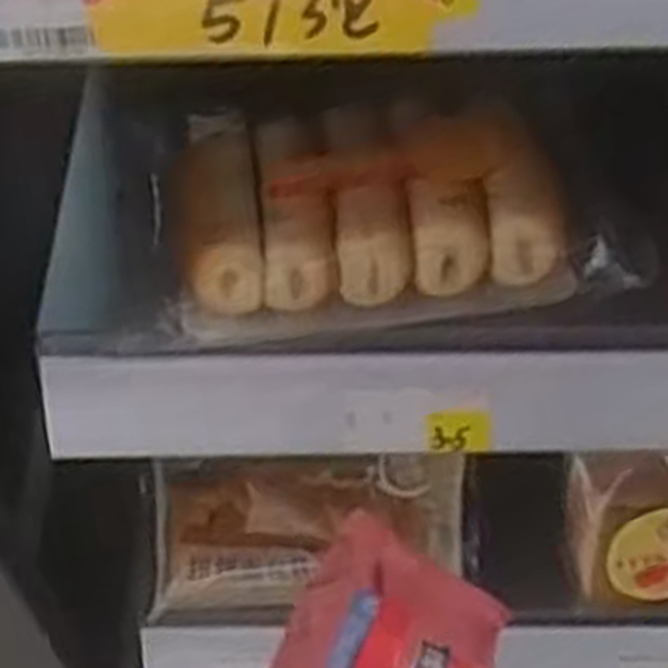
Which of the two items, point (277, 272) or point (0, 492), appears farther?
point (0, 492)

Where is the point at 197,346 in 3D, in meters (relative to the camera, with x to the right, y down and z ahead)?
(-0.055, 0.005, 0.506)

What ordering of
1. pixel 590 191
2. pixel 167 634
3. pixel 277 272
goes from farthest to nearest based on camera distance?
pixel 167 634 → pixel 590 191 → pixel 277 272

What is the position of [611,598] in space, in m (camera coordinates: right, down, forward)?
(0.153, 0.146, 0.689)

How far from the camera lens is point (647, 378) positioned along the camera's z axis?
526 millimetres

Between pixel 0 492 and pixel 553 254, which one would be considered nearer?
pixel 553 254

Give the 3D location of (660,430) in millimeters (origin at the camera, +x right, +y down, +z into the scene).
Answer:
(136, 41, 527)

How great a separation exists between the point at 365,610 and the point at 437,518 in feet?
1.053

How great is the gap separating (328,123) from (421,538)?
0.814 ft

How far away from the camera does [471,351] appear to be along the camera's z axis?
0.541 metres

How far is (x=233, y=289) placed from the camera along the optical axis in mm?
507

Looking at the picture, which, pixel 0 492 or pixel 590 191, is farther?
pixel 0 492

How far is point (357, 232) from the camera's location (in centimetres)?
50.7

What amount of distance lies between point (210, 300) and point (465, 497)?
9.62 inches

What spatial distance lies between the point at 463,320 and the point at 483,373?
24mm

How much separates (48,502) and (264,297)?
0.338 meters

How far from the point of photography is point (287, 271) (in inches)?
19.85

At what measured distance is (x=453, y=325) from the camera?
0.535 meters

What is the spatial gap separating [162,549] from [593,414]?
28.4 centimetres

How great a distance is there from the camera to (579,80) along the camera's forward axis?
571mm

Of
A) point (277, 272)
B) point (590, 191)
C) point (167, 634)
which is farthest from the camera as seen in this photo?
point (167, 634)

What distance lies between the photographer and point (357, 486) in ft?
2.261

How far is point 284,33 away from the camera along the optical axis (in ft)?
1.248
